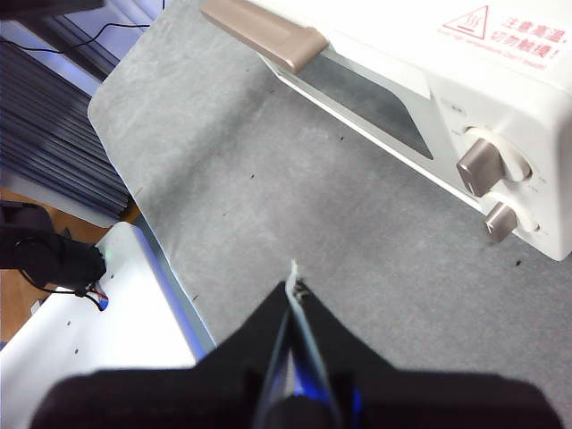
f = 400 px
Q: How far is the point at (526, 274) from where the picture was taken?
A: 30.6 cm
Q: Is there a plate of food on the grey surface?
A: No, there is no plate of food on the grey surface.
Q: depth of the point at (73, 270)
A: 53.8 cm
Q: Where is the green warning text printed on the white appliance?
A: The warning text is red, not green, and it's printed on top of the appliance.
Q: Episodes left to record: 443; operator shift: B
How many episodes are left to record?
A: There are 443 episodes left to record.
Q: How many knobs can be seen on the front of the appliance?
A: Two knobs
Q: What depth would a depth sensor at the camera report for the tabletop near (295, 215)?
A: 43.9 cm
